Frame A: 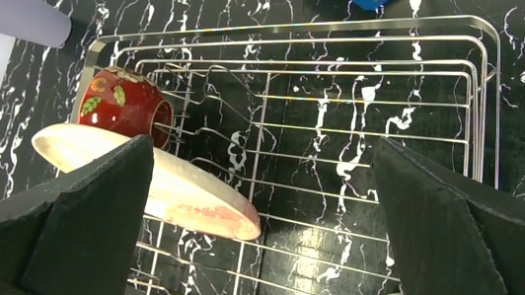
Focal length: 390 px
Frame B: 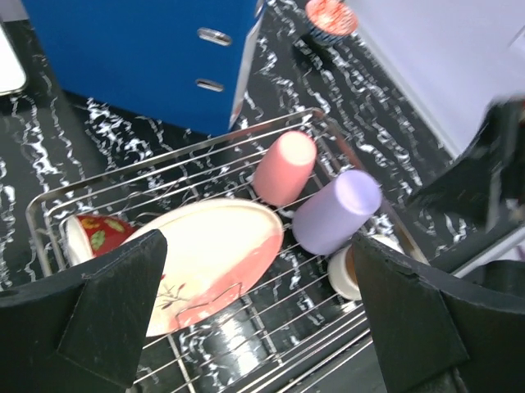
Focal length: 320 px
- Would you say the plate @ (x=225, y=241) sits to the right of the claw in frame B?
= no
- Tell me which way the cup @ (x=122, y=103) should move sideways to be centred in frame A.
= right
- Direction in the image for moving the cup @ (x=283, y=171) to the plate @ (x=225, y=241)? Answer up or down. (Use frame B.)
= down
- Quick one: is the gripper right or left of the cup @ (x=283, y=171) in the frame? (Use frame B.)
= left
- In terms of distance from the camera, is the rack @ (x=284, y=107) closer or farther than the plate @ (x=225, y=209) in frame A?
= farther
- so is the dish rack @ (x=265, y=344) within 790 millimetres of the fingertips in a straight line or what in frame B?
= yes
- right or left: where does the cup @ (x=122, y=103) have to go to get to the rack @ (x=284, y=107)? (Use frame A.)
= right
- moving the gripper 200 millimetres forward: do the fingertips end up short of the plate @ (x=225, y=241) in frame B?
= no
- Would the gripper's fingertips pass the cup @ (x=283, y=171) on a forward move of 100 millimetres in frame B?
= no
